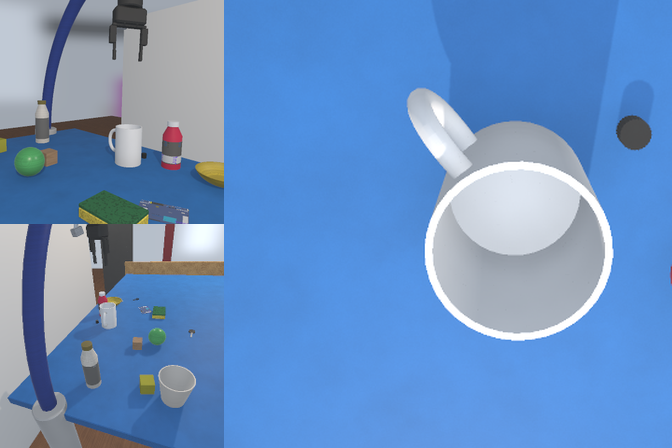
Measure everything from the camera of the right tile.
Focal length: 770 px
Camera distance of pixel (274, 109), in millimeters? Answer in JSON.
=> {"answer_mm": 392}
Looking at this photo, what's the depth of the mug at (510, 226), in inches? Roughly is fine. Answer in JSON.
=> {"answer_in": 16}
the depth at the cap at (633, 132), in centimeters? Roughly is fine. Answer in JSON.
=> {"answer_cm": 37}
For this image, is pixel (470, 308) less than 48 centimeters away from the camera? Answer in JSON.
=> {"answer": true}
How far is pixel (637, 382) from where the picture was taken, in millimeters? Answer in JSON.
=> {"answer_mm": 421}
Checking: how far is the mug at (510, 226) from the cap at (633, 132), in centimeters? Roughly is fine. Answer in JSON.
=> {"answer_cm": 8}
